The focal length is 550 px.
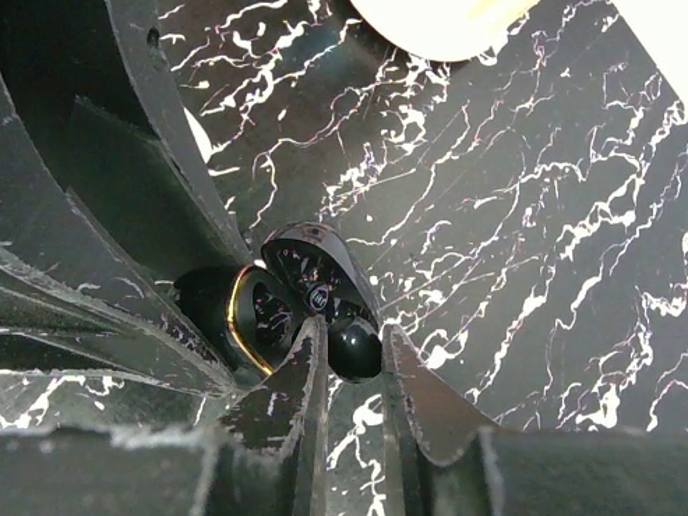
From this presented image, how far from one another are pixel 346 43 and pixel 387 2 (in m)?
0.045

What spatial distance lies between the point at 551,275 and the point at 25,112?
453 millimetres

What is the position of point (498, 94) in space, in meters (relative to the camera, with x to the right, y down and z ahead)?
(0.144, -0.152, 0.503)

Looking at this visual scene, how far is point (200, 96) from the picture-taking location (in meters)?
0.391

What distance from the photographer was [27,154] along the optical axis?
0.280ft

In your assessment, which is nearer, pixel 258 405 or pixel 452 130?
pixel 258 405

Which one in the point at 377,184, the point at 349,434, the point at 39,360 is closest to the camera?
the point at 39,360

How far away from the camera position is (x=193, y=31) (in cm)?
39.8

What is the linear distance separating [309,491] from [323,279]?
0.280 feet

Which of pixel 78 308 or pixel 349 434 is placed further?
pixel 349 434

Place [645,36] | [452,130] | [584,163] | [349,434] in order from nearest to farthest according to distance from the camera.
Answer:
[349,434], [452,130], [584,163], [645,36]

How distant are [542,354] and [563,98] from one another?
257 mm

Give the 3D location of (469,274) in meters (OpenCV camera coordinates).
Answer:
(0.105, 0.013, 0.455)

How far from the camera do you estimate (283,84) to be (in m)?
0.419

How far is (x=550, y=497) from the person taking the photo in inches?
1.20

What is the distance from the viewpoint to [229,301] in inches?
5.36

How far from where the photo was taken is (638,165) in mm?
563

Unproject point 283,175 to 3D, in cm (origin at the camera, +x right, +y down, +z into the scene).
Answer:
(-4.4, -6.1, 40.5)

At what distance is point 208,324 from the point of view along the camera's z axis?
0.138 m

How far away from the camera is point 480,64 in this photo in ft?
1.642

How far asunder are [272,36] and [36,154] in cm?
36.8

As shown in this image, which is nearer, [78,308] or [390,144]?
[78,308]

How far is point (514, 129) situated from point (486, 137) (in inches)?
1.42
